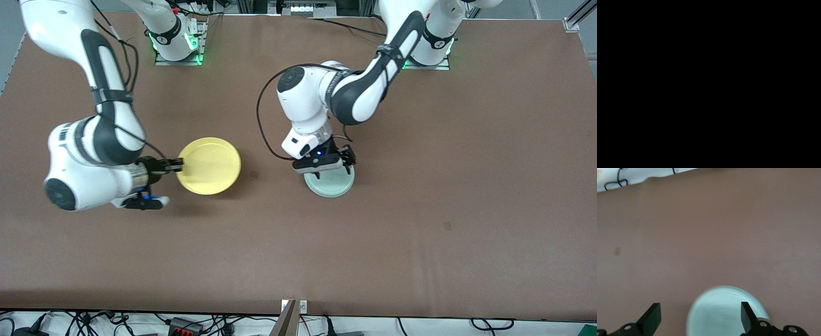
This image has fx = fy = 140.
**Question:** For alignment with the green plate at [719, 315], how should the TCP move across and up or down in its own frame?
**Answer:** 0.031 m right / 0.089 m down

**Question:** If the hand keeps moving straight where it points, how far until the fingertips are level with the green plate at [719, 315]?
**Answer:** about 0.134 m

